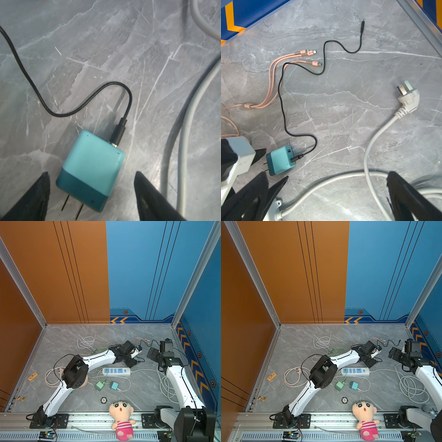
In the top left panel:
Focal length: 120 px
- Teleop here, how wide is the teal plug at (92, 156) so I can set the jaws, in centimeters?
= 4
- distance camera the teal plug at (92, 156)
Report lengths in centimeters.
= 10
